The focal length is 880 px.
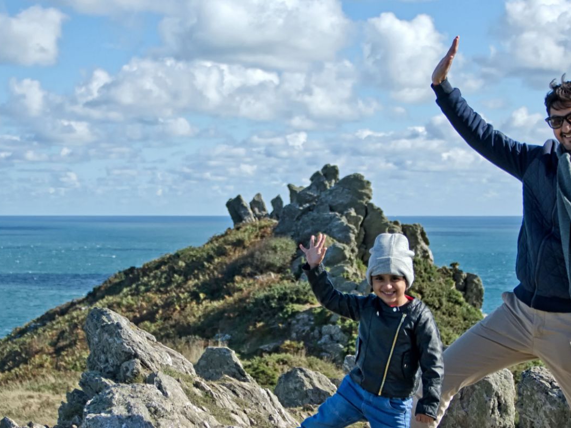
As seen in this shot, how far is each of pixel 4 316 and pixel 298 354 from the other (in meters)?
53.9

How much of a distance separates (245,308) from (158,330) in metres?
2.87

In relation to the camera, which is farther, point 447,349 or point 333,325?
point 333,325

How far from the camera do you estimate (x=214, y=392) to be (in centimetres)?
958

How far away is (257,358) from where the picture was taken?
61.2 ft

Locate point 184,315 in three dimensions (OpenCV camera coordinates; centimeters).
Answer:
(-317, 319, 2748)

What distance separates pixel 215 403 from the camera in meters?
9.30

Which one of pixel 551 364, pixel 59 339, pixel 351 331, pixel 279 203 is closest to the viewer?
pixel 551 364

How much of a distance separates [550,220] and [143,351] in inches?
235

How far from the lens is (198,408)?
28.4ft

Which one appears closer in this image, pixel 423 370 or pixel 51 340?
pixel 423 370

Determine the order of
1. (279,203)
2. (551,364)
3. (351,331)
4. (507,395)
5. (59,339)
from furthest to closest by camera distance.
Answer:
(279,203), (59,339), (351,331), (507,395), (551,364)

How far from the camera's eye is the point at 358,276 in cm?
2539

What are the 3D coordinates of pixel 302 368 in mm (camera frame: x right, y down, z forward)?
(233, 2173, 12419)

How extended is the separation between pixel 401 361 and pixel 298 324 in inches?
611

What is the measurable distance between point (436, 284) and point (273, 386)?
1047 cm

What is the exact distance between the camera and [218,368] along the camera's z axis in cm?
1241

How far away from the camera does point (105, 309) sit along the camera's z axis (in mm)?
11512

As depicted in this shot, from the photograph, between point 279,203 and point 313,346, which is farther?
point 279,203

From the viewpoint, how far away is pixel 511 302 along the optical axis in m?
6.54

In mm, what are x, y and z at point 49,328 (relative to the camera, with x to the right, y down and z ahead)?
(-8402, 4088, 31167)

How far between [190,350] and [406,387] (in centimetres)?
1518

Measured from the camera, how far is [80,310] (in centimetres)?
3365
